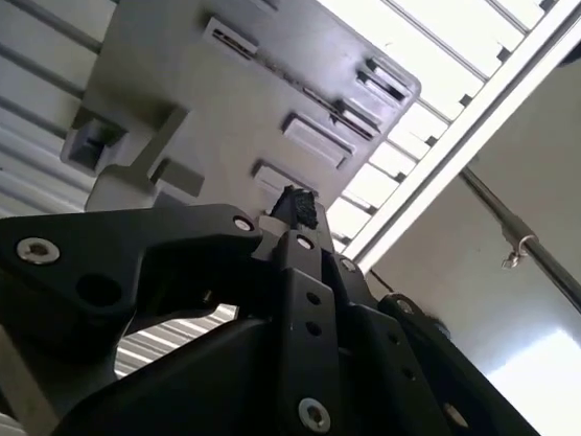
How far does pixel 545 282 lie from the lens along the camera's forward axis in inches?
58.88

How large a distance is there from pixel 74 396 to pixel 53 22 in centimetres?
31.8

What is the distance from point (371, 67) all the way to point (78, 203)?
277mm

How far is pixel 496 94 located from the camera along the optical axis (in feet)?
1.088

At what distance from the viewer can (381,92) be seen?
31.0 centimetres

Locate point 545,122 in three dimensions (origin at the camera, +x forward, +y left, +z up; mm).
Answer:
(1186, -732, 272)

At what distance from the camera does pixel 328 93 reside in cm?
31.7

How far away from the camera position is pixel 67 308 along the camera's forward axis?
0.062 metres

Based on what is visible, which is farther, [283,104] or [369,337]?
[283,104]

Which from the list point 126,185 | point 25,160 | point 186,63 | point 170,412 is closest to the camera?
point 170,412

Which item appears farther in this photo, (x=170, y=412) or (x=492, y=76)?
(x=492, y=76)

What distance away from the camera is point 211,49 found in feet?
0.987

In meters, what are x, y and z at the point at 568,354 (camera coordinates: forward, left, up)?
(1.712, -1.169, -0.575)

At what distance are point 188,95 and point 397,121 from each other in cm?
16.5

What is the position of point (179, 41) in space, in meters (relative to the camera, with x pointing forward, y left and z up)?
(0.298, 0.080, 0.127)

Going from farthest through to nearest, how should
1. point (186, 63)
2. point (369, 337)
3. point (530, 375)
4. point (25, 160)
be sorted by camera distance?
point (530, 375)
point (25, 160)
point (186, 63)
point (369, 337)

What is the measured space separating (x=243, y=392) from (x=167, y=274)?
0.036m

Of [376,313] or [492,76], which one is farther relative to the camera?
[492,76]

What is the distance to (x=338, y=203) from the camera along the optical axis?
37.6 cm

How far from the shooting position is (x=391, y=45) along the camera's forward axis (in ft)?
1.013

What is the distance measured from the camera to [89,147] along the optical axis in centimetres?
31.7

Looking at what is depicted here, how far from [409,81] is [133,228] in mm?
274

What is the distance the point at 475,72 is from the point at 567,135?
1117 millimetres
